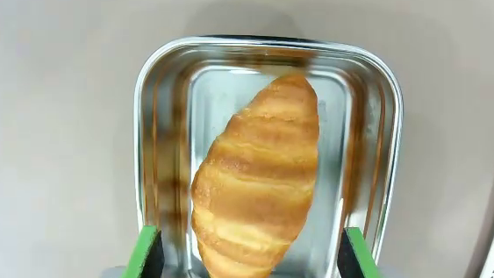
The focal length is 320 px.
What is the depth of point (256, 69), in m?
0.188
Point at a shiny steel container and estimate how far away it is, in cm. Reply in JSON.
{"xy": [196, 81], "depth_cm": 19.2}
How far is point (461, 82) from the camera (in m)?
0.184
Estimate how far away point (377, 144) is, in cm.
15.9
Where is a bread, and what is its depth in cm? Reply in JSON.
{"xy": [252, 190], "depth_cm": 16.3}
